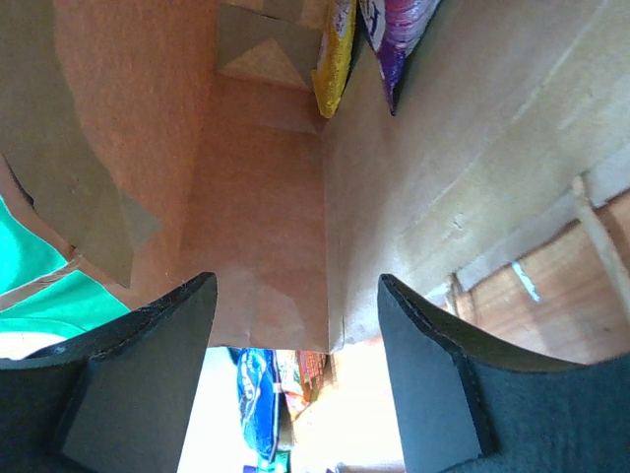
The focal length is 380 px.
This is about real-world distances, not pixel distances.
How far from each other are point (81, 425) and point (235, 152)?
11.40 inches

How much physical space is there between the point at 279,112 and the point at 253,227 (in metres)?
0.127

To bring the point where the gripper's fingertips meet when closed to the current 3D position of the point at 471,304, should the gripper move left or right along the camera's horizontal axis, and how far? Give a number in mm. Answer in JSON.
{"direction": "right", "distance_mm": 76}

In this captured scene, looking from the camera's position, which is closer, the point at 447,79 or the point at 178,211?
the point at 447,79

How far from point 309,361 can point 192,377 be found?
228 millimetres

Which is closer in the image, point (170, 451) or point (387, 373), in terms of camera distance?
point (170, 451)

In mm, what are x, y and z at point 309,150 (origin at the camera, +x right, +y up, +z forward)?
(-3, 78, 358)

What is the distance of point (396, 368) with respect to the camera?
11.8 centimetres

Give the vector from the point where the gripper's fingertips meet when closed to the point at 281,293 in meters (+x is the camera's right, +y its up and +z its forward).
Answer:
(-0.017, -0.024, 0.137)

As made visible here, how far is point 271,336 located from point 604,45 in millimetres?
233

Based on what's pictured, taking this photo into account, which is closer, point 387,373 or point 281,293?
point 387,373

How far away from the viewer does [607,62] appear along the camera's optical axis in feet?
0.366

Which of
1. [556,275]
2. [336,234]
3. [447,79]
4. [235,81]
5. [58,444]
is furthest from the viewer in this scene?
[235,81]

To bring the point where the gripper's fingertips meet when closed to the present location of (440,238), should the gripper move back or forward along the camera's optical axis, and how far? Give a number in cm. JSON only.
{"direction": "forward", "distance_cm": 4.0}

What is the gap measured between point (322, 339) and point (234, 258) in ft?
0.289

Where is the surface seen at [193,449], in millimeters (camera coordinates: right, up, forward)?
(-232, -421, 740)

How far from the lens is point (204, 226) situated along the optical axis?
292 mm

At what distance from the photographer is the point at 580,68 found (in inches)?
4.73

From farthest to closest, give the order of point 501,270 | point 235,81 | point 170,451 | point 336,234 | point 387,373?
point 235,81, point 336,234, point 387,373, point 501,270, point 170,451

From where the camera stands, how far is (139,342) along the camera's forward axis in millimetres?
83

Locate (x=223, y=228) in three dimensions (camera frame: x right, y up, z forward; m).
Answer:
(-0.068, 0.005, 0.296)

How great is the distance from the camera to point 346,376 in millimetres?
302

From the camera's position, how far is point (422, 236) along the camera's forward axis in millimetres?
203

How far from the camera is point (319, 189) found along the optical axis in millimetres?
341

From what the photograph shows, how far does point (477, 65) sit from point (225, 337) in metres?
0.217

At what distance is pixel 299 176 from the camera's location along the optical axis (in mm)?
341

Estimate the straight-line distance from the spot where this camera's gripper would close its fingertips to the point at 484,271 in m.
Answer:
0.079
